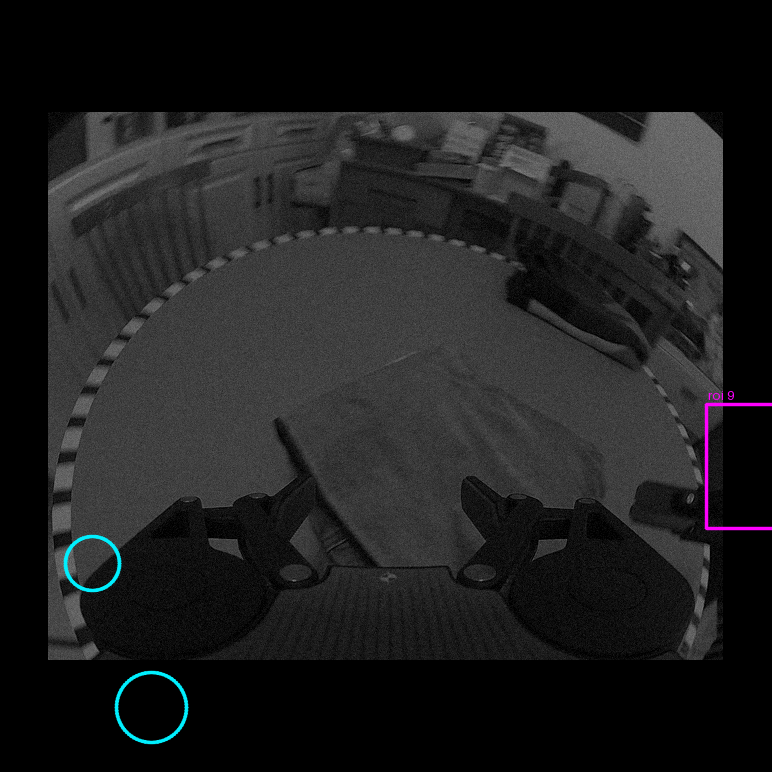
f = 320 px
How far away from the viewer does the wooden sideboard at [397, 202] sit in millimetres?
903 millimetres.

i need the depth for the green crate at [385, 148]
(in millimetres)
773 millimetres.

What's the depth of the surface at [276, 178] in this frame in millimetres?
1059 millimetres.

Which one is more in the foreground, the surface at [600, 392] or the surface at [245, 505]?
The surface at [245, 505].

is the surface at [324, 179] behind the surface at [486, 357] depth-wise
Yes.

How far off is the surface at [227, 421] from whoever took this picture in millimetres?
262 millimetres.

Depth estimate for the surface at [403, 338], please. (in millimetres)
368 millimetres.

